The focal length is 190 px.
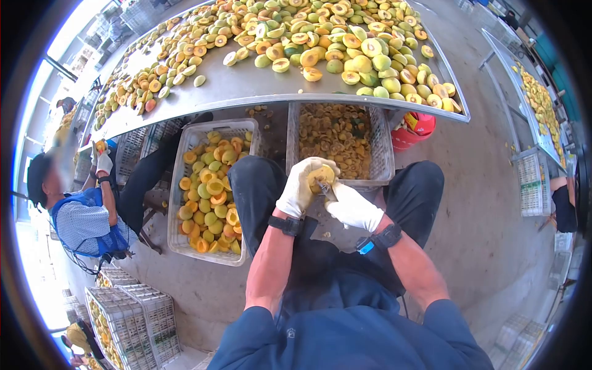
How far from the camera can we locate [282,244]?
375 millimetres

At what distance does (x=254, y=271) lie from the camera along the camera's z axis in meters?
0.35

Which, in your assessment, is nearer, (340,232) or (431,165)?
(431,165)

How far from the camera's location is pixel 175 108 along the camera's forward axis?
54.7cm

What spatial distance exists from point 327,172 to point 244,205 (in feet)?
0.63

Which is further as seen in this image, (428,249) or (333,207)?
(428,249)

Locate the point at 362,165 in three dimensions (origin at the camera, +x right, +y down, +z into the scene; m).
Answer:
(0.261, -0.111, 0.787)

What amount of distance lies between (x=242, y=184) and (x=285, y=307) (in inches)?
12.03

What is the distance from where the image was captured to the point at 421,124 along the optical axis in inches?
22.37

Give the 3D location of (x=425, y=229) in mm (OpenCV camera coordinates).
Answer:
(286, 89, 367)

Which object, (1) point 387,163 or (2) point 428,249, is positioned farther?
(2) point 428,249

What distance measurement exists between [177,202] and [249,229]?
0.47 m

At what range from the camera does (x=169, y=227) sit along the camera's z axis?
60.5 centimetres

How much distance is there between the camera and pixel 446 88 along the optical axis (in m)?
0.43

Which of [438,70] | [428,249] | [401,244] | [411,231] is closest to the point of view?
[401,244]

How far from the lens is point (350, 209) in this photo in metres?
0.36

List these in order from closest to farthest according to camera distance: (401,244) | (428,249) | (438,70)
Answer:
1. (401,244)
2. (438,70)
3. (428,249)

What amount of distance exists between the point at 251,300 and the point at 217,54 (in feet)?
2.88

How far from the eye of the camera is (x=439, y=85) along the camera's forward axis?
0.43m

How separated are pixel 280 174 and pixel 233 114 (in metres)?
0.73

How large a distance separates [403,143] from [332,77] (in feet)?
1.41

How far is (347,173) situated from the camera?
0.78 m

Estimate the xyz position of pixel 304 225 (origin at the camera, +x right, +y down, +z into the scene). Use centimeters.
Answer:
(0.6, 7.7, 42.3)
